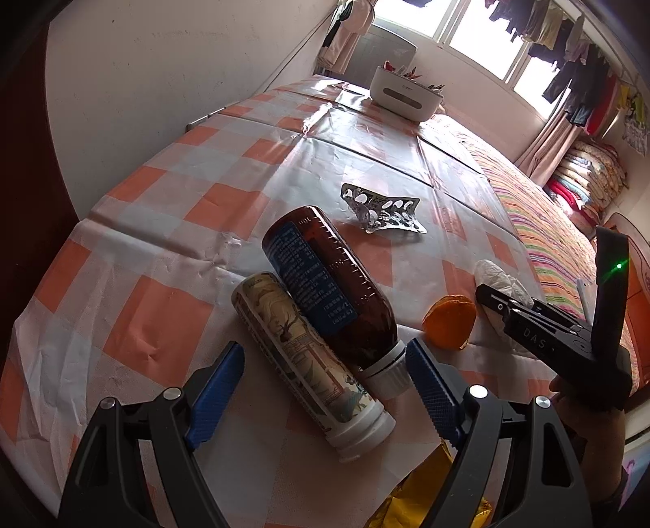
1. Tell me the distance from the viewpoint to the surface at (470, 296). (Unit: centimetres) Format: JSON
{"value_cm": 21.1}
2. Distance of the surface at (355, 200) relative to the surface at (352, 336)? (Unit: centimetres) Format: JSON
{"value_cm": 14.1}
3. what's the real distance the surface at (333, 178) to the surface at (227, 73)
(Unit: centimetres) Format: JSON
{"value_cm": 56.8}
4. So how far away from us is the surface at (333, 178) in this picture? (Unit: centimetres) Format: JSON
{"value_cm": 25.3}
5. At what distance from the camera does the surface at (355, 200) appear? (Unit: centimetres) Format: JSON
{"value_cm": 21.8}
6. Looking at this photo, what's the depth of the surface at (326, 466)? (Unit: centimetres) Format: JSON
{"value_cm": 10.1}
7. Estimate the camera's range to the surface at (227, 73). (Unit: centimetres) Format: JSON
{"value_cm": 47.2}
8. Report the depth value at the surface at (209, 415). (Unit: centimetres) Format: JSON
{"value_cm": 7.3}
